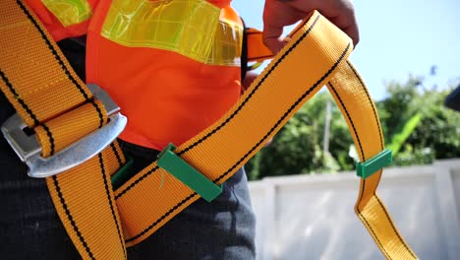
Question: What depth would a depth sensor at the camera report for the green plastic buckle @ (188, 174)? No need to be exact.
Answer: 55 centimetres

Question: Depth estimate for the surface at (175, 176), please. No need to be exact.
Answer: 55 centimetres

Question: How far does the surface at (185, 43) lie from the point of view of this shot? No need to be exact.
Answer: 59 centimetres

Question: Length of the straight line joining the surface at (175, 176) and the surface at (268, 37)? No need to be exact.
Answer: 17 centimetres

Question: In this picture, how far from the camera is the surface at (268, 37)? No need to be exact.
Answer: 64 centimetres

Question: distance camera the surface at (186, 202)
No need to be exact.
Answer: 56 centimetres

